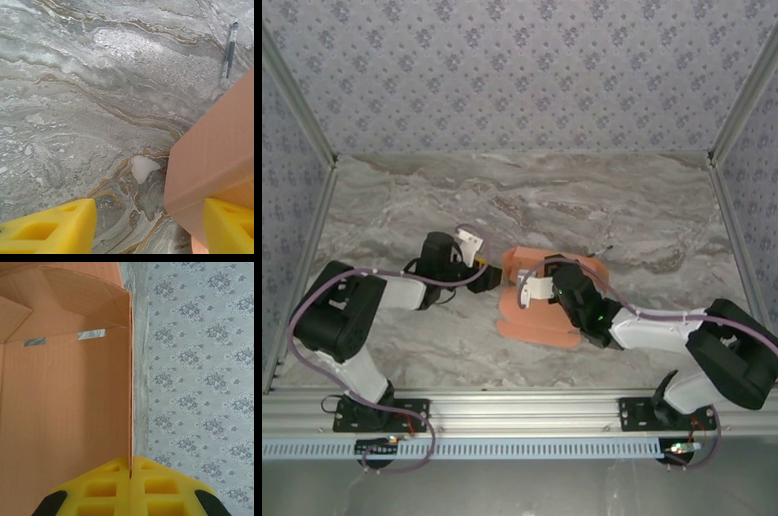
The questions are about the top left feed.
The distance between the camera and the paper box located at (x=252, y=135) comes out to 3 in.
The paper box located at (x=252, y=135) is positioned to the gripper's right.
